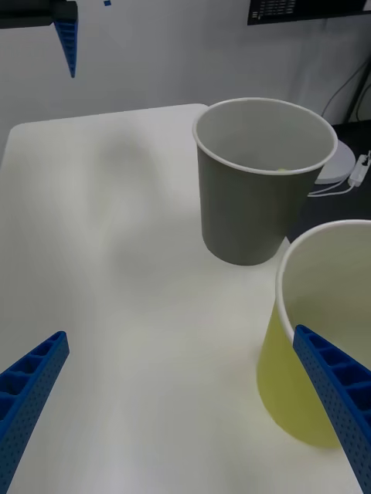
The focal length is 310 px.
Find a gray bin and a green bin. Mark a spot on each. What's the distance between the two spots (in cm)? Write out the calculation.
Gray bin: at (251, 201), depth ≈ 42.0 cm
Green bin: at (304, 386), depth ≈ 26.4 cm
Difference in the image plane ≈ 18.7 cm
Depth difference = 42.0 - 26.4 = 15.6 cm
Straight-line distance = sqrt(difference in the image plane^2 + depth difference^2) = sqrt(18.7^2 + 15.6^2) = 24.4 cm
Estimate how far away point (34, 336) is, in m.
0.475
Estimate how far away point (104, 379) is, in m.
0.436
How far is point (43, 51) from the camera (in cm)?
144.3
